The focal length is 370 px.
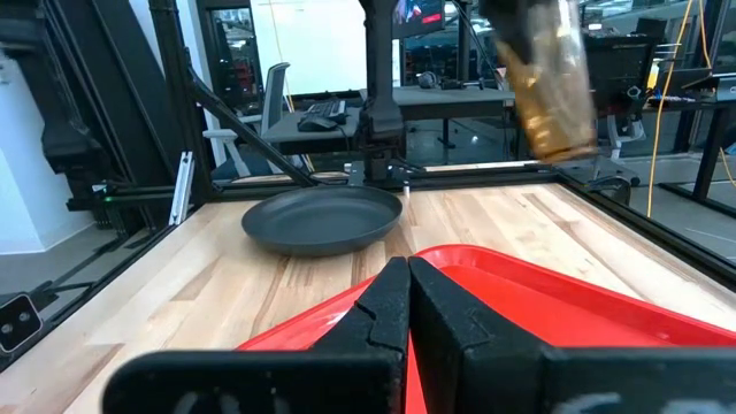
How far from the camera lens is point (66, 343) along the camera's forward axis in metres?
0.375

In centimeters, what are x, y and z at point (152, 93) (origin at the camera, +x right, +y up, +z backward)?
(-170.3, 88.8, -283.6)

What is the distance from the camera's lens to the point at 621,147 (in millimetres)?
3570

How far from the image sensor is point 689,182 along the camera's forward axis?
334.9 cm

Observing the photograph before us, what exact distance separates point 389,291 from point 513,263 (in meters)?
0.395

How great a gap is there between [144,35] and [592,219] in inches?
129.75

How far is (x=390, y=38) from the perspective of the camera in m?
0.640

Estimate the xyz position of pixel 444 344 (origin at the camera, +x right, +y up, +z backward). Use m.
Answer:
(0.013, -0.025, -0.068)

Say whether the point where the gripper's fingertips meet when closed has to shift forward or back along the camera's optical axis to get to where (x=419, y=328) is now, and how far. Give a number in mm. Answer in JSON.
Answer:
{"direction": "back", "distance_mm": 23}

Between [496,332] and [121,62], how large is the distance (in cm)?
329.4

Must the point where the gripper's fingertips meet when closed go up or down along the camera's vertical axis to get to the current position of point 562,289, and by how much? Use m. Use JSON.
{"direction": "down", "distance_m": 0.067}

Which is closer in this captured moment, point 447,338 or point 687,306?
point 447,338

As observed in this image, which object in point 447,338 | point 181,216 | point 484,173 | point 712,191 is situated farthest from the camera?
point 712,191

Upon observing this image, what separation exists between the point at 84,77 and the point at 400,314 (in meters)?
3.116

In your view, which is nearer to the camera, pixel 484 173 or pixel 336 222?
pixel 336 222

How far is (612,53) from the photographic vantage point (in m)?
2.188

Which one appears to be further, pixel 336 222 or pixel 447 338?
pixel 336 222

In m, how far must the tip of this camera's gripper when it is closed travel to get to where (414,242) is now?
0.447

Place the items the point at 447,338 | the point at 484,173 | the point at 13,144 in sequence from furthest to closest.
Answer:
1. the point at 13,144
2. the point at 484,173
3. the point at 447,338

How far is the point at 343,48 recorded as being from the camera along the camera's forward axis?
10.781 ft

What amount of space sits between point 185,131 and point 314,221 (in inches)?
12.99

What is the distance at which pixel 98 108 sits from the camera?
2.478m

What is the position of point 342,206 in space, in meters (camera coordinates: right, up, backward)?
(-0.059, 0.005, -0.689)

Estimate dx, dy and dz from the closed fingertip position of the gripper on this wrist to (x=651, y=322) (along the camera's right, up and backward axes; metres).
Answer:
(0.245, -0.086, -0.231)

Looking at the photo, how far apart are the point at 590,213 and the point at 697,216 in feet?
9.434

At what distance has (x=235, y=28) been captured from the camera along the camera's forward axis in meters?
3.425

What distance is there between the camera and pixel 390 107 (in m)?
0.689
